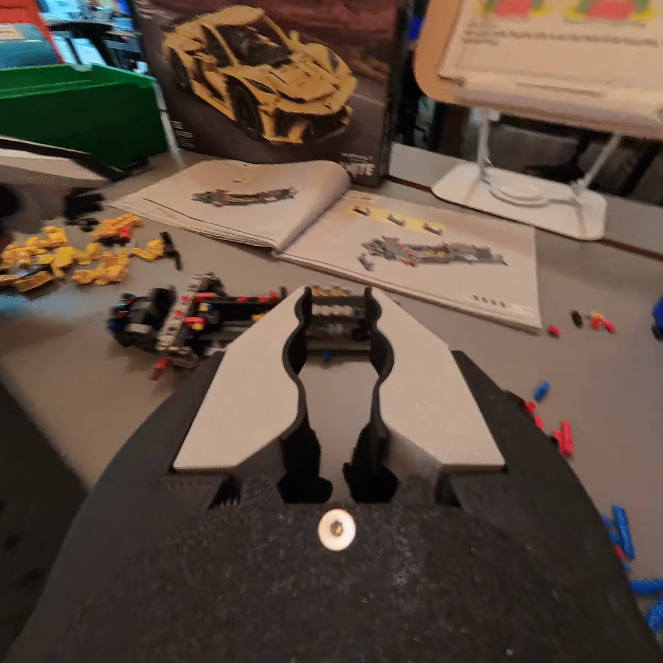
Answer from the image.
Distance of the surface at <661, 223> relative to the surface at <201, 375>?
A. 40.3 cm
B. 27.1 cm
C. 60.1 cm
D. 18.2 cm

C

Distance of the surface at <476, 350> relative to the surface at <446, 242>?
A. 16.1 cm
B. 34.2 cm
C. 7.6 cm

A

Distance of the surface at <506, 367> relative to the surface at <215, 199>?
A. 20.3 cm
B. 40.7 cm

B

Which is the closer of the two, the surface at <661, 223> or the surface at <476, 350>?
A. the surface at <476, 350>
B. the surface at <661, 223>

A

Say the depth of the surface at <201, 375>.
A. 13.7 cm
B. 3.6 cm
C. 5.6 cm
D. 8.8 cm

D

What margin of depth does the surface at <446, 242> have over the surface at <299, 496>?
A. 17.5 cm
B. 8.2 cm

A

